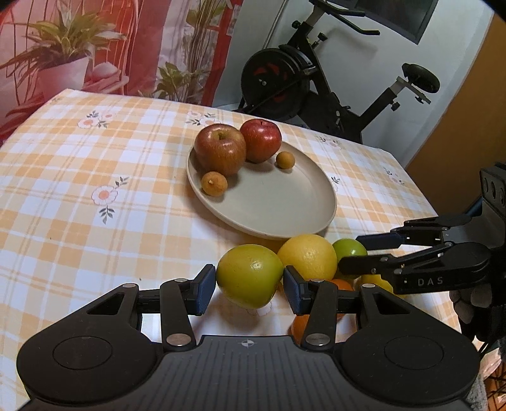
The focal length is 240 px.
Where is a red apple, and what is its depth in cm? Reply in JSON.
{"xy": [220, 146], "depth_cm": 25.3}
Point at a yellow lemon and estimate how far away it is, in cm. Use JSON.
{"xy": [310, 253], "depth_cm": 19.6}
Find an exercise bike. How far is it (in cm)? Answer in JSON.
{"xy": [276, 77], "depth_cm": 120.8}
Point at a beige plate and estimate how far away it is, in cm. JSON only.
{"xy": [266, 201], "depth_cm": 29.1}
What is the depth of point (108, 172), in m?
0.250
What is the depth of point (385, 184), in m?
0.441
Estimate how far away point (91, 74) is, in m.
0.422
